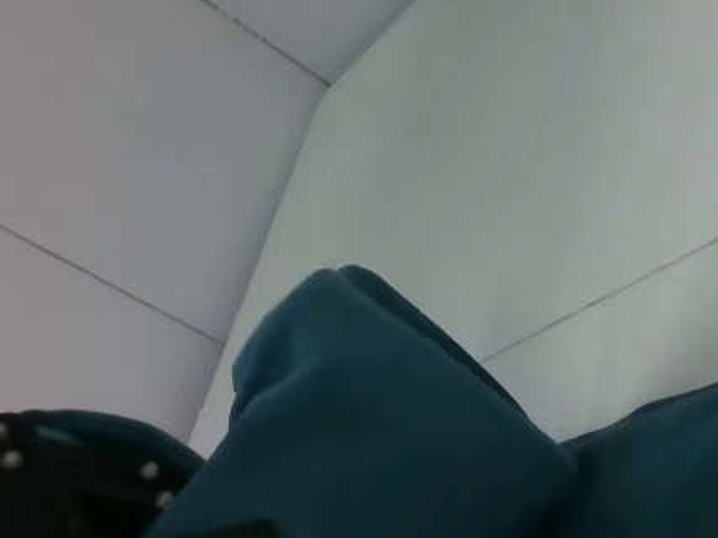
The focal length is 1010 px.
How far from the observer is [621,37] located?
2.126ft

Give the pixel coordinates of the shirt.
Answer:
[402,449]

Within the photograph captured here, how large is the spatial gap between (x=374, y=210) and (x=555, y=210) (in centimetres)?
31.1

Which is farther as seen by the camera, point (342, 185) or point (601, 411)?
point (342, 185)

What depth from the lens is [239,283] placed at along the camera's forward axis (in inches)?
44.89

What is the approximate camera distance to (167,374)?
1.054m

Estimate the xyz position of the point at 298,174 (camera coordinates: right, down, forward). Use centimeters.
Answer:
(-7.1, -11.2, 120.2)

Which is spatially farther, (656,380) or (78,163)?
(78,163)

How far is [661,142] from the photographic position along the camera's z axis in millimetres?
539

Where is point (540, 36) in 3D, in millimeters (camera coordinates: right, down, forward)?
(139, -179, 770)

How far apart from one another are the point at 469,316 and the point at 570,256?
0.298ft

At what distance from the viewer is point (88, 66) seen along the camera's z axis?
1112mm

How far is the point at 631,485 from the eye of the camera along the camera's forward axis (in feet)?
1.302

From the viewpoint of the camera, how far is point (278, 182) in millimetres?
1214

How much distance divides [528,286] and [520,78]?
0.239 m

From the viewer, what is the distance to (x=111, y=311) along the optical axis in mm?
1046

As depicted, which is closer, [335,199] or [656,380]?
[656,380]

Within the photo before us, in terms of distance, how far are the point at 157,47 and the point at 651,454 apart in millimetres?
899
